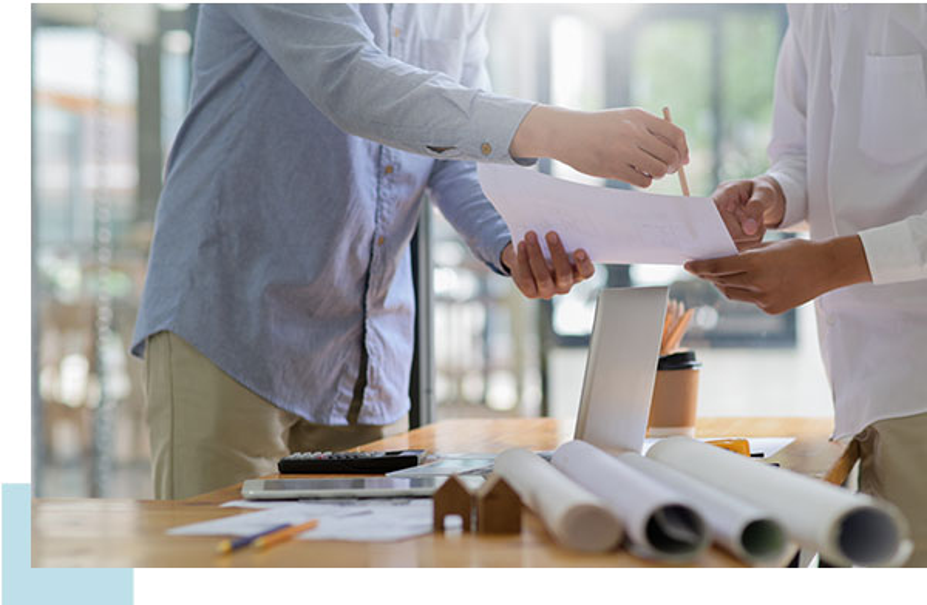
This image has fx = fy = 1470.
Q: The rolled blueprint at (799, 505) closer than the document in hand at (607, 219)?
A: Yes
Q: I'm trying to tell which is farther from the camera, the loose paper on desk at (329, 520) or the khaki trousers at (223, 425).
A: The khaki trousers
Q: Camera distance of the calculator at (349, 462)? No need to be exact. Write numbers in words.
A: One hundred eighty-four centimetres
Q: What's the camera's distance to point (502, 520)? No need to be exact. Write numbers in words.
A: One hundred forty-seven centimetres
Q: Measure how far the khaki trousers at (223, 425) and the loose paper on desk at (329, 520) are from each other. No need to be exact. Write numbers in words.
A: Sixty-nine centimetres
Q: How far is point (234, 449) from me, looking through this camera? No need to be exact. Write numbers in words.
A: Two hundred nineteen centimetres
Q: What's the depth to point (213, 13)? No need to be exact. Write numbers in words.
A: Two hundred twenty-six centimetres
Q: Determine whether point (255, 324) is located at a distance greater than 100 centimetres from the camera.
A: Yes
